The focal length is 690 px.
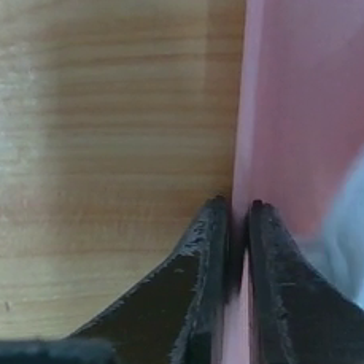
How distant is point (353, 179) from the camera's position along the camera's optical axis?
0.488 ft

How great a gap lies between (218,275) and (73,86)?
52 mm

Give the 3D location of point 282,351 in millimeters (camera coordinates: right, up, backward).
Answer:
(11, -18, -76)

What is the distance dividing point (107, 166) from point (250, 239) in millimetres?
35

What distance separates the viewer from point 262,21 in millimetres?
135

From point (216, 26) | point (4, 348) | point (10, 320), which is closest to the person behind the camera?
point (4, 348)

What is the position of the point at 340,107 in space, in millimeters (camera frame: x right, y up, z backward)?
(34, 16, -143)

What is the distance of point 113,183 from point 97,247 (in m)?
0.01

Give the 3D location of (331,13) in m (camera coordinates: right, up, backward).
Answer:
(0.030, 0.034, -0.136)

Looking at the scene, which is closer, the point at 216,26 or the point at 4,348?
the point at 4,348

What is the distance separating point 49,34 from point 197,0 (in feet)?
0.10

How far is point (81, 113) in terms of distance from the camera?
0.466 ft

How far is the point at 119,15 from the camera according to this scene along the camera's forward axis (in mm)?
135

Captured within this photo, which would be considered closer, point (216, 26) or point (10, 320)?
point (216, 26)

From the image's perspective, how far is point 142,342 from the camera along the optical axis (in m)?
0.08

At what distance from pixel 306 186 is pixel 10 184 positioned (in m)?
0.06

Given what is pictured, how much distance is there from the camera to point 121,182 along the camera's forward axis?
0.488ft

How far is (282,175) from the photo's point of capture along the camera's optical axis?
0.15m

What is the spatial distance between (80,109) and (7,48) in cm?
1.8

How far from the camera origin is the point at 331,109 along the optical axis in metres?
0.14

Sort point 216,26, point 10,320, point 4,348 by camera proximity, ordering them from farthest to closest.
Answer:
point 10,320
point 216,26
point 4,348

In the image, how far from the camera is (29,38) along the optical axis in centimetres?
13.5

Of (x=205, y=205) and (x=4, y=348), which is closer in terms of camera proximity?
(x=4, y=348)
